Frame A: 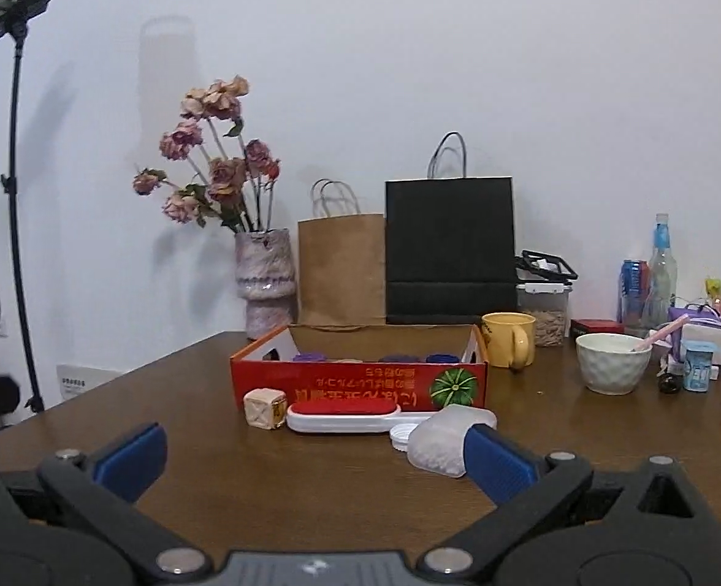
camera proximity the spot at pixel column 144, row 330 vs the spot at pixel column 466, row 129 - the spot at pixel column 466, row 129
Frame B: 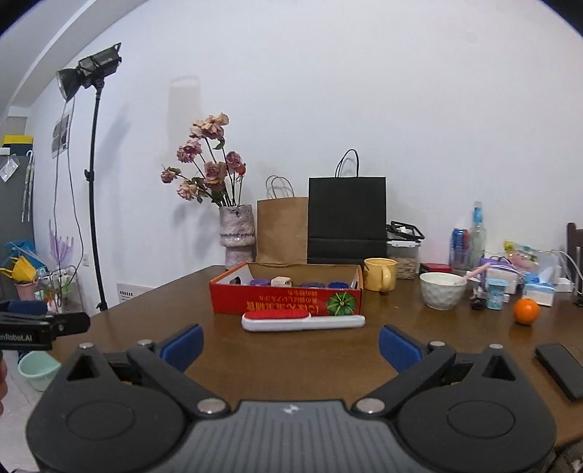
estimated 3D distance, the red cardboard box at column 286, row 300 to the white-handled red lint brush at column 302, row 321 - 68mm
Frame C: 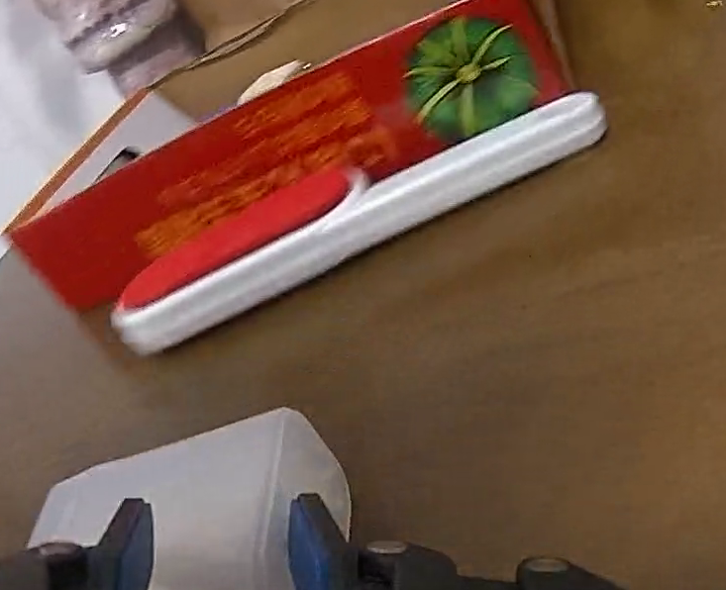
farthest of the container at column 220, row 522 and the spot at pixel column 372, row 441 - the spot at pixel column 372, row 441
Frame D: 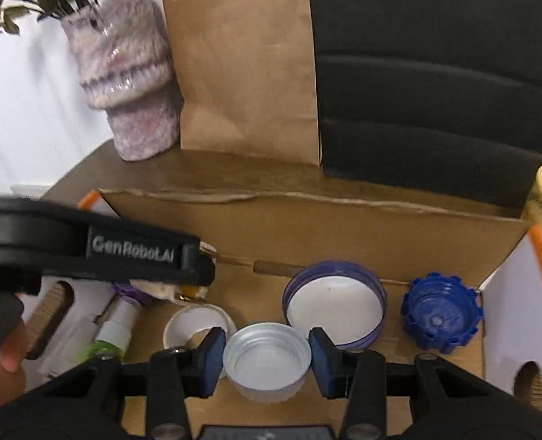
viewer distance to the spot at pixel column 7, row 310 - 101mm
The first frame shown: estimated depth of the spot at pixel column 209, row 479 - 400mm
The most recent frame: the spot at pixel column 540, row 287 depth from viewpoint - 132mm
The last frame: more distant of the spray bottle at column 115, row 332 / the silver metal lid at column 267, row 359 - the spray bottle
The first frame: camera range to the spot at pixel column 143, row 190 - 946mm
